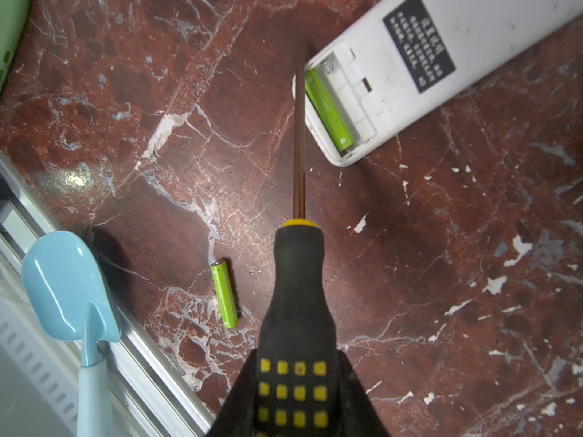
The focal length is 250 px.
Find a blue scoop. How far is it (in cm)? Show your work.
Location: (61, 274)
Endpoints: (47, 234), (111, 415)
Apparent size = √((111 − 47)² + (415 − 234)²) = 192 px
Physical size ≈ 14.6 cm
Distance = focal length × physical size ÷ apparent size = 250 × 14.6 ÷ 192 = 19.0 cm
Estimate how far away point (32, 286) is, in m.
0.187
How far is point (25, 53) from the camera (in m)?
0.173
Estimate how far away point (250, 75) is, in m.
0.148
